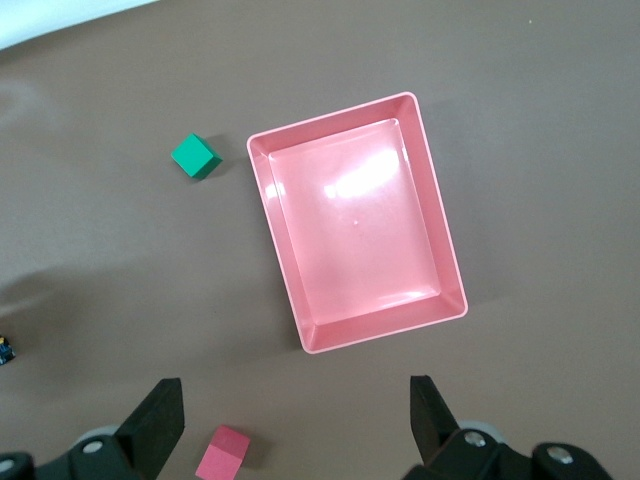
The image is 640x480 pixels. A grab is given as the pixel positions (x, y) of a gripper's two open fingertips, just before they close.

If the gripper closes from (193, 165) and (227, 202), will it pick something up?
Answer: No

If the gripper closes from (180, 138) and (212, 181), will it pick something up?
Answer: Yes

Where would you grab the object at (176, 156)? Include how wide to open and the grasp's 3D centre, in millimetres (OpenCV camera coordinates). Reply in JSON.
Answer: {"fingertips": [[185, 133], [212, 182]], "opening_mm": 88, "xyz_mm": [-197, -134, 618]}

